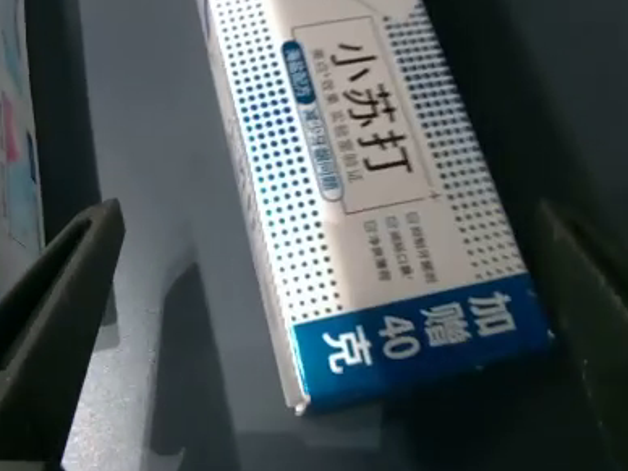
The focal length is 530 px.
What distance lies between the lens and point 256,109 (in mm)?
126

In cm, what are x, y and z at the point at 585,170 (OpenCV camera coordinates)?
(8.9, -2.1, 18.0)

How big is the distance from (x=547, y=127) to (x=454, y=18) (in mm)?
52

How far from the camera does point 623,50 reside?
199 millimetres

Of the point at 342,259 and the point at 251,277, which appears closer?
the point at 342,259

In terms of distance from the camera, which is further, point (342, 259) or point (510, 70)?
point (510, 70)

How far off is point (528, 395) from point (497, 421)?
12 millimetres

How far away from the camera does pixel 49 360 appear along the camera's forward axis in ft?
0.29

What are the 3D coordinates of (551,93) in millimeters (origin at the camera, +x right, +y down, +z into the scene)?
(83, -50, 191)

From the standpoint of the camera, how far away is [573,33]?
0.20m

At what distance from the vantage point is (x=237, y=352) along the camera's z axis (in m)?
0.15

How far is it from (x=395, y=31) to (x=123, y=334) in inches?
4.26

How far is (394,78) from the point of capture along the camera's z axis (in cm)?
13.3

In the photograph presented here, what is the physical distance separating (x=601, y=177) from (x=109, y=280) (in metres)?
0.15

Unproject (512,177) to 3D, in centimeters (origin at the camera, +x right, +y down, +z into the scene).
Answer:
(6.4, -1.9, 17.7)

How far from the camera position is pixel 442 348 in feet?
0.37

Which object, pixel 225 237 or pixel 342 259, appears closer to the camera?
pixel 342 259

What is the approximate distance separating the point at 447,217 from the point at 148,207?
0.09 meters

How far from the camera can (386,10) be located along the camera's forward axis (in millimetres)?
141

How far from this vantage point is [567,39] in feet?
0.65
